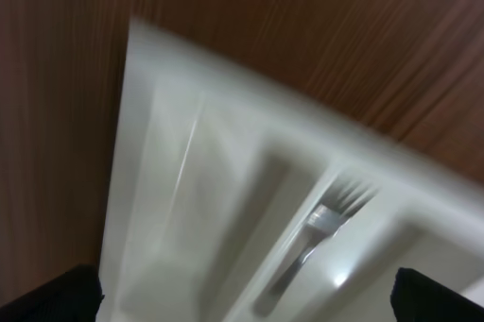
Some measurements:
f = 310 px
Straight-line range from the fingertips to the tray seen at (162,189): 7 inches.
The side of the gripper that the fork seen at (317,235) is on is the right.
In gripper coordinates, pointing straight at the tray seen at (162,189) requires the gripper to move down.
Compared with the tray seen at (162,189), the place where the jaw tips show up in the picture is lower.
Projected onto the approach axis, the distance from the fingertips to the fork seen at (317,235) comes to 5 inches.
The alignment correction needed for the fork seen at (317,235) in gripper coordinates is 2 inches to the right and 3 inches down.
